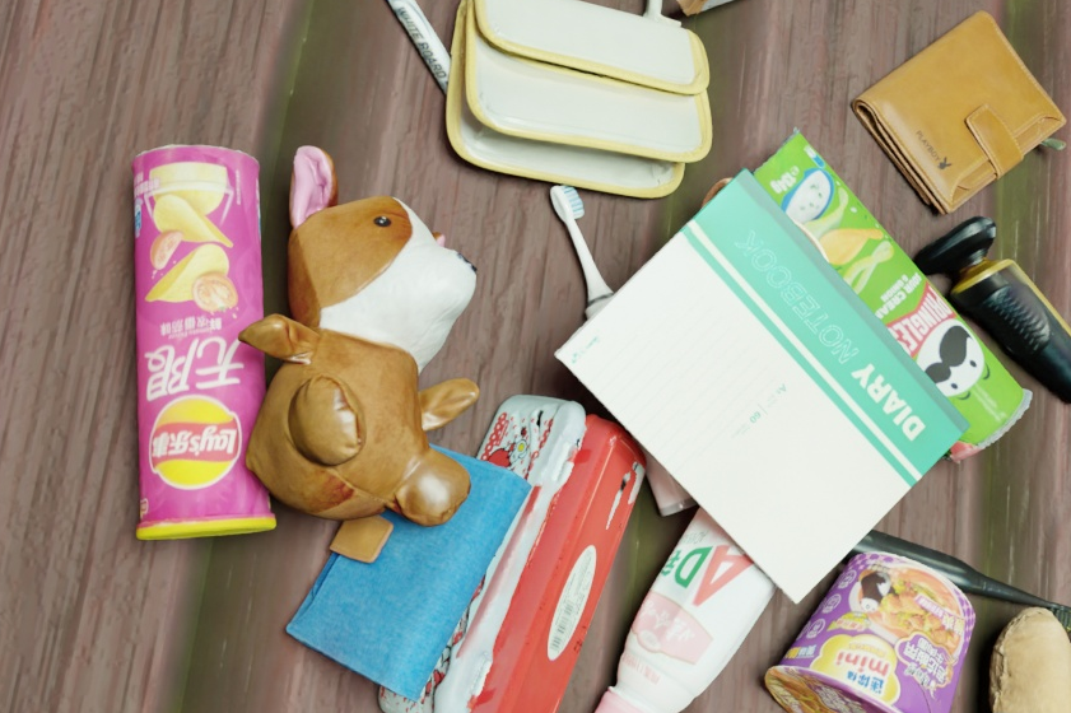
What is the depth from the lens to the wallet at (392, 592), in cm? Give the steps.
Edges: (469, 455), (351, 671)
Physical size across the line of sight: about 13.7 cm
Size in the image = sqrt((469 - 351)^2 + (671 - 455)^2) = 246 px
Focal length: about 1170 px
Depth = focal length * physical size / size in the image = 1170 * 13.7 / 246 = 65.2 cm
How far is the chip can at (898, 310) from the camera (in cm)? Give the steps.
Edges: (762, 163), (1004, 435)
Physical size across the line of sight: about 24.0 cm
Size in the image = sqrt((1004 - 762)^2 + (435 - 163)^2) = 364 px
Depth = focal length * physical size / size in the image = 1170 * 24.0 / 364 = 77.1 cm
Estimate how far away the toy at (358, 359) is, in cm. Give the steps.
Edges: (320, 149), (311, 515)
Physical size across the line of sight: about 20.0 cm
Size in the image = sqrt((320 - 311)^2 + (515 - 149)^2) = 366 px
Depth = focal length * physical size / size in the image = 1170 * 20.0 / 366 = 63.9 cm
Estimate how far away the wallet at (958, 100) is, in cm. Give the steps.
Edges: (893, 163), (1026, 66)
Physical size across the line of sight: about 11.9 cm
Size in the image = sqrt((1026 - 893)^2 + (163 - 66)^2) = 165 px
Depth = focal length * physical size / size in the image = 1170 * 11.9 / 165 = 84.4 cm
